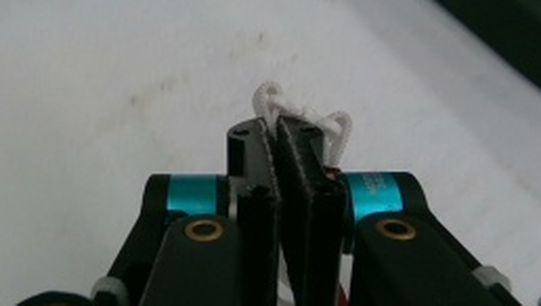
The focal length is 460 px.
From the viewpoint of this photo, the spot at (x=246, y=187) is 0.085 metres away.
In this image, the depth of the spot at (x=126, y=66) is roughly 0.218 metres.
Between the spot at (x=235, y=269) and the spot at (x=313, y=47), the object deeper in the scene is the spot at (x=313, y=47).
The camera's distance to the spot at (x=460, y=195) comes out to 0.194 metres.
